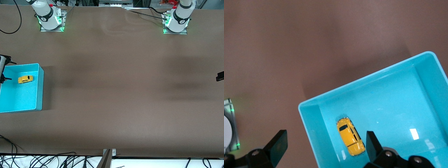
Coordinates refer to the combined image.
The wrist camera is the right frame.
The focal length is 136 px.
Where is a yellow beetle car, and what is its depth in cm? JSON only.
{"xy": [351, 136], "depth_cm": 35.9}
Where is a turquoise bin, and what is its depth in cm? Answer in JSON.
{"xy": [420, 91], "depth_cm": 35.1}
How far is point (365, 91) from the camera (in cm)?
38.6
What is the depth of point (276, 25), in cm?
47.4
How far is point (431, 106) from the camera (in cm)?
34.3
